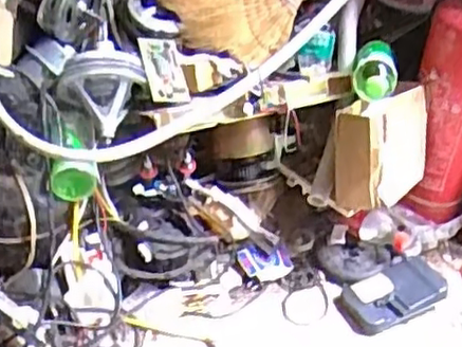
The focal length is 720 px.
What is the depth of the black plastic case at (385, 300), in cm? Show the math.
Endpoints: (344, 318), (438, 272)
Real span ≈ 17.7 cm
Span in pixels = sqrt((438 - 344)^2 + (318 - 272)^2) = 105 px
Depth = focal length * real span / span in pixels = 720 * 17.7 / 105 = 121.4 cm
